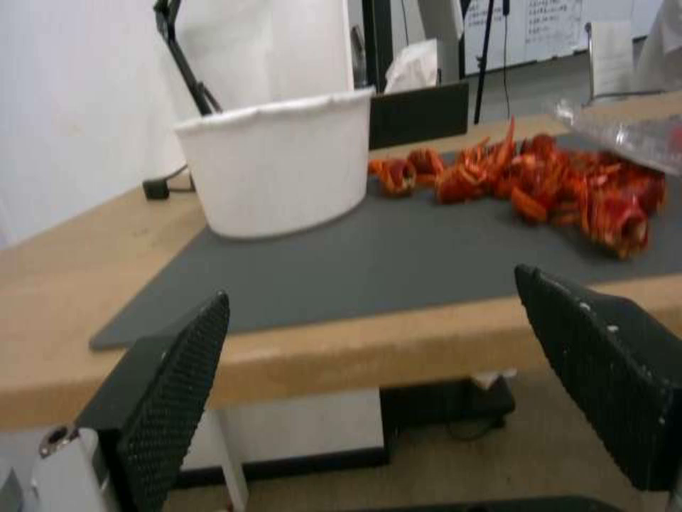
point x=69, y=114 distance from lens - 79.9cm.
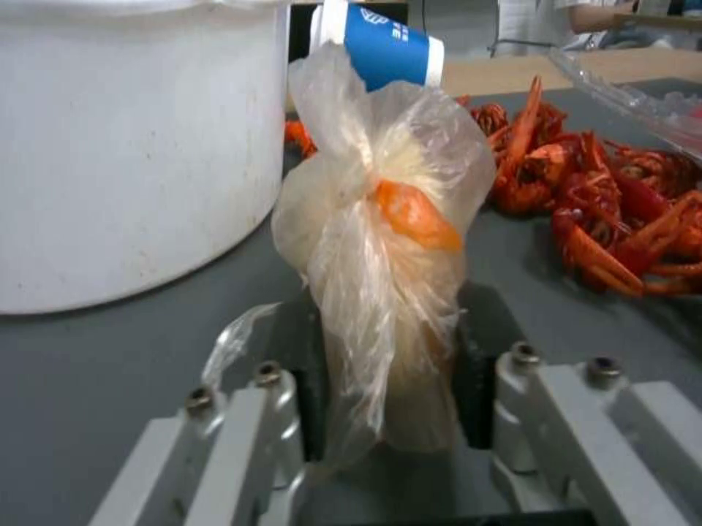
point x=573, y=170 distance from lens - 21.7cm.
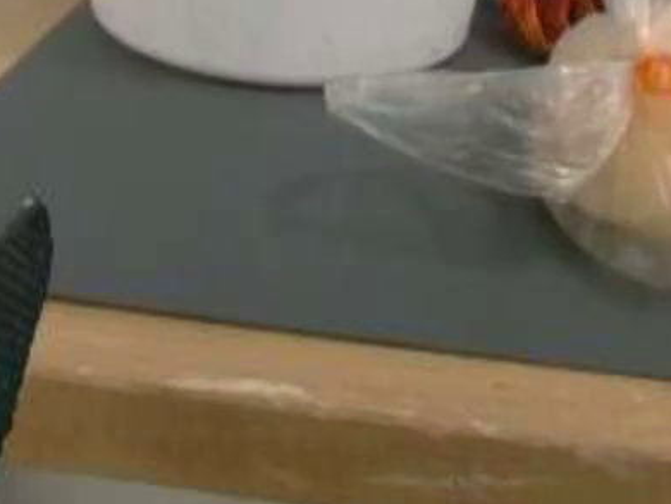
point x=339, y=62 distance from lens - 34.8cm.
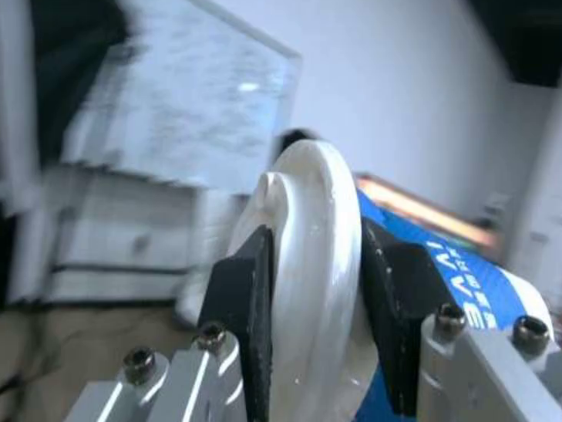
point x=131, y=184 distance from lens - 240.5cm.
